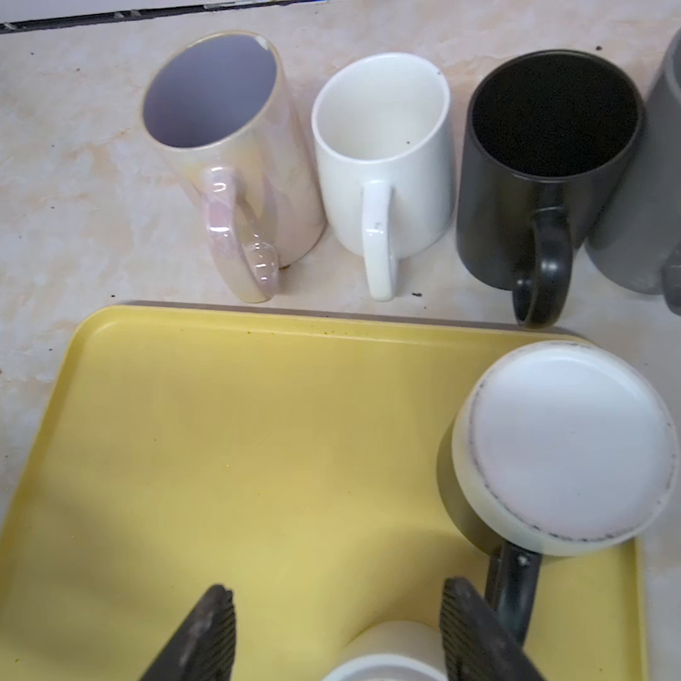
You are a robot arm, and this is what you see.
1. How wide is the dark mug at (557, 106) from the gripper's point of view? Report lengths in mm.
roughly 76 mm
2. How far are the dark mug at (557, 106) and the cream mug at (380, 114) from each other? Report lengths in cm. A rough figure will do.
Somewhere around 11 cm.
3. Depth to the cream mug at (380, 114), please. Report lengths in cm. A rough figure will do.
It's about 28 cm away.
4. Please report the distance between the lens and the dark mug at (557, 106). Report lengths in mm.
Somewhere near 237 mm.
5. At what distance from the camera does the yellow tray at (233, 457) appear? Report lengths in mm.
I'd estimate 280 mm.
